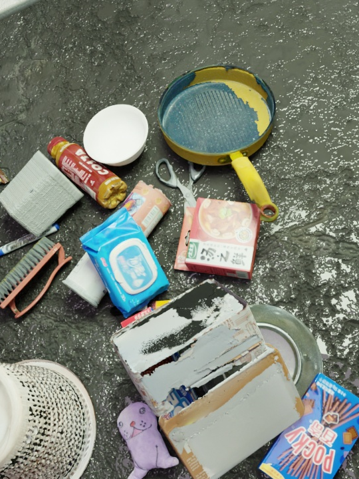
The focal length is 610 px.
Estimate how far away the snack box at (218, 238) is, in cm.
97.1
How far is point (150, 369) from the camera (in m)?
0.882
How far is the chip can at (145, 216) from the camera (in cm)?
101.1
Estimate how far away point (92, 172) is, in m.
1.066
